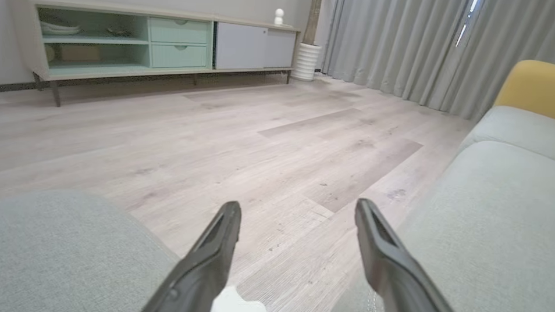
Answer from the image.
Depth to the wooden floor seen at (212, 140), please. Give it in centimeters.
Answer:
148.1 centimeters
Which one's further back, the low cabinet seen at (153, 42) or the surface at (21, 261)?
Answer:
the low cabinet seen at (153, 42)
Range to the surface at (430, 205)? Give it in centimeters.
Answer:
58.4 centimeters
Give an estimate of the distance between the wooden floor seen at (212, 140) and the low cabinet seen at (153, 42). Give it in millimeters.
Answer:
774 millimeters
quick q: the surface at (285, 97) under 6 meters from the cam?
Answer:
yes
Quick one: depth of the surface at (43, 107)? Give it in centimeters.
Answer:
154.0 centimeters
